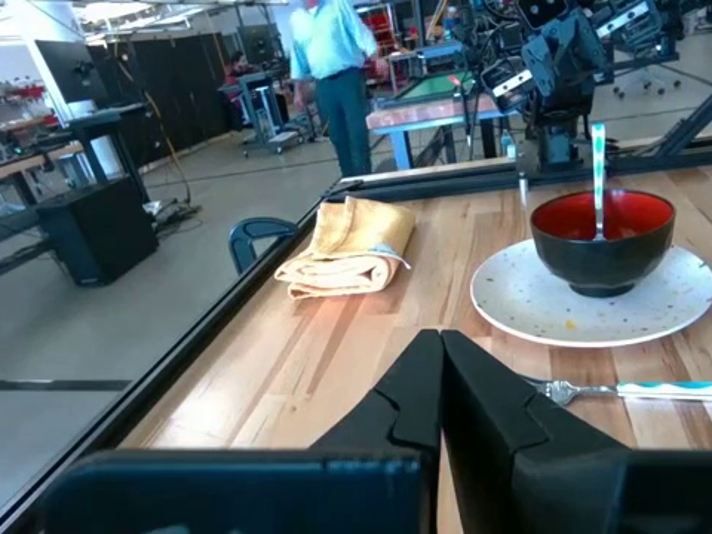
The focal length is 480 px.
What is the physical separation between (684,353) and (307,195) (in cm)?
415.8

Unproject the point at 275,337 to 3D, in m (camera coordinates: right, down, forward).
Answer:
(-0.077, 0.068, 0.472)

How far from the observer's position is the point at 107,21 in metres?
4.631

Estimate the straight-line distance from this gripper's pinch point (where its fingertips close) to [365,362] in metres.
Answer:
0.299

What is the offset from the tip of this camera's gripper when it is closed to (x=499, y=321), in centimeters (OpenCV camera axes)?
(10.0, 2.6, 28.7)

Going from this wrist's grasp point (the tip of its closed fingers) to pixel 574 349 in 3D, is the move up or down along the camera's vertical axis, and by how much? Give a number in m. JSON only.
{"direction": "down", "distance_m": 0.042}

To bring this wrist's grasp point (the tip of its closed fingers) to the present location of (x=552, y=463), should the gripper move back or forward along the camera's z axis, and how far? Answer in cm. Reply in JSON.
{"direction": "back", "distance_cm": 6.0}

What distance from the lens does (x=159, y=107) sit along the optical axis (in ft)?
17.022

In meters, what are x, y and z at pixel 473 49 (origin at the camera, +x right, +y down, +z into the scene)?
(0.141, -0.260, 0.563)

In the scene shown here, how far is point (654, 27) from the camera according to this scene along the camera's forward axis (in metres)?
0.451

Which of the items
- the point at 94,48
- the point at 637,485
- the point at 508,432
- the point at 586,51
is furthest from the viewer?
the point at 94,48

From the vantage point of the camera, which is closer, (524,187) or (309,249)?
(309,249)

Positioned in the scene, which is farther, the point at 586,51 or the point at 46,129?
the point at 46,129

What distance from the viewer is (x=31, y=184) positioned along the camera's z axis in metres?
3.782

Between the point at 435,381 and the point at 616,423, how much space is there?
0.261m

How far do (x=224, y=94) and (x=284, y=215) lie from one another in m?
2.845

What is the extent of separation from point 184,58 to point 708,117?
5.809 metres

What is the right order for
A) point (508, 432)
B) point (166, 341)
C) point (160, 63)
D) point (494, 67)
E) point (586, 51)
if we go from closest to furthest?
point (508, 432) < point (586, 51) < point (494, 67) < point (166, 341) < point (160, 63)

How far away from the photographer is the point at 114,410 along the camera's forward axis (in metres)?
0.399

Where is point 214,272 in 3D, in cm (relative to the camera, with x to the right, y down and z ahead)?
(-90.4, 3.5, 320.1)

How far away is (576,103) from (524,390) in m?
0.655

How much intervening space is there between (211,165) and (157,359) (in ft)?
19.294

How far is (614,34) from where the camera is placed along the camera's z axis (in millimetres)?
472

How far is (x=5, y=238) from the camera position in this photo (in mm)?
3199

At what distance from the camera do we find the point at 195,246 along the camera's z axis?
148.05 inches

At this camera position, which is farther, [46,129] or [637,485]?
[46,129]

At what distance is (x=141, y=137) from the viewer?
506.2cm
